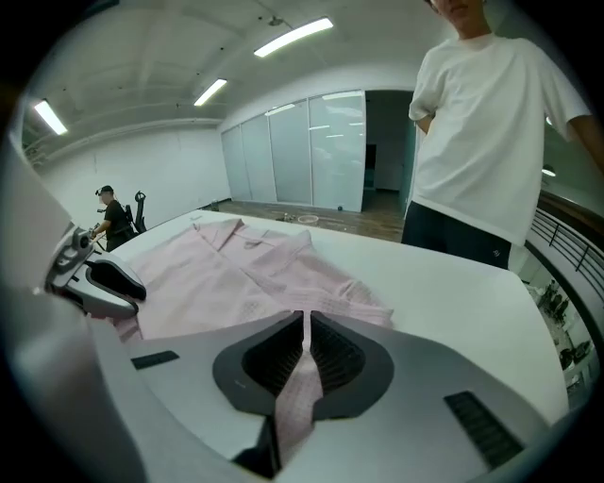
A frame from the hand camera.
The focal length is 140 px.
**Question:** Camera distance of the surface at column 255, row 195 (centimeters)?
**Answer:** I'd estimate 387.6cm.

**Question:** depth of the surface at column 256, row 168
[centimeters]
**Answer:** 342.4cm or so.

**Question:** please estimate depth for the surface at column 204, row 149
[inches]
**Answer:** It's about 120.5in away.

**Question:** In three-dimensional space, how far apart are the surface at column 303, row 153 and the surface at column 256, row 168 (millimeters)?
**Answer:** About 1409mm apart.

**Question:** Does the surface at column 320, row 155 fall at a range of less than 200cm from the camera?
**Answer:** no

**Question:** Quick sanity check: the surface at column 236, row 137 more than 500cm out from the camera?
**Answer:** no

